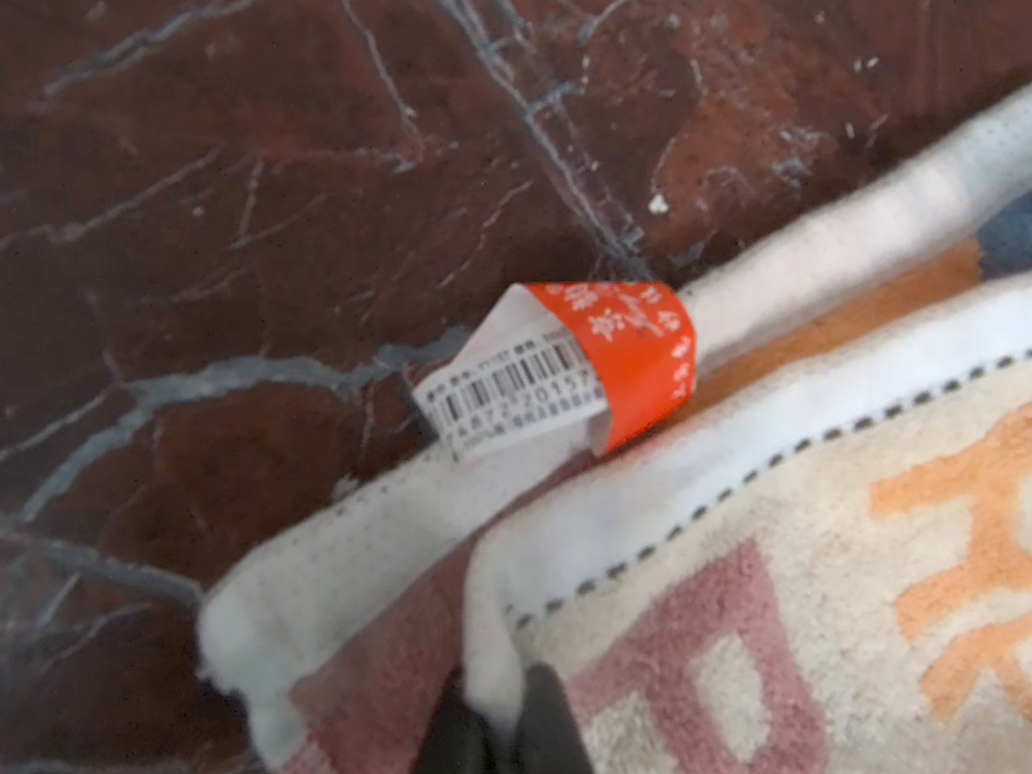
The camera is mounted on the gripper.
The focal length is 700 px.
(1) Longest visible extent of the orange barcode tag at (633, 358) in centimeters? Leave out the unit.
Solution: 3.6
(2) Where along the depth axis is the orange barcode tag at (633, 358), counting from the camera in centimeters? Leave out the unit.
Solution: 9.0
